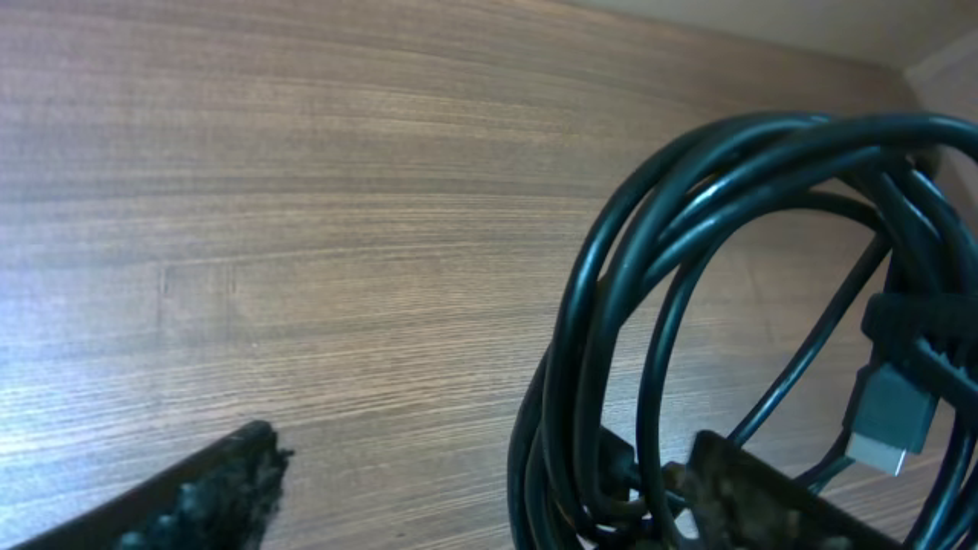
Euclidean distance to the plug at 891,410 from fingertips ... 13.8 centimetres
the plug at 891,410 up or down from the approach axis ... down
